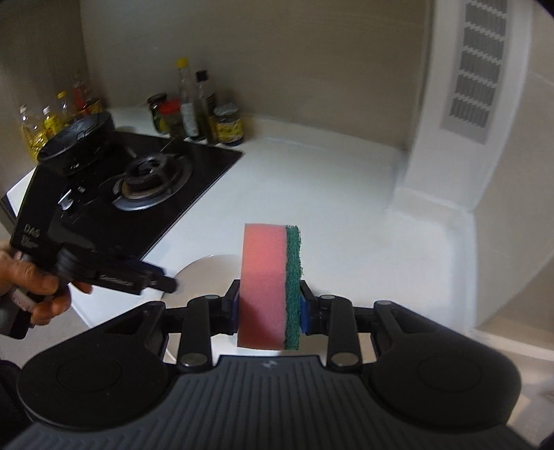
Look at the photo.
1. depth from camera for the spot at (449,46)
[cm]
~21.1 centimetres
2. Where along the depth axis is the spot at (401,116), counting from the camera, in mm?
~450 millimetres
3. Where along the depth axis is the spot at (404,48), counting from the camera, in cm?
~34.4 centimetres
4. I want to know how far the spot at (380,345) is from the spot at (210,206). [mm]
~450 millimetres
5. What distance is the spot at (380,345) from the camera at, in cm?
~7.3 centimetres
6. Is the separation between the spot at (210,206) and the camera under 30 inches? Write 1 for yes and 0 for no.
1
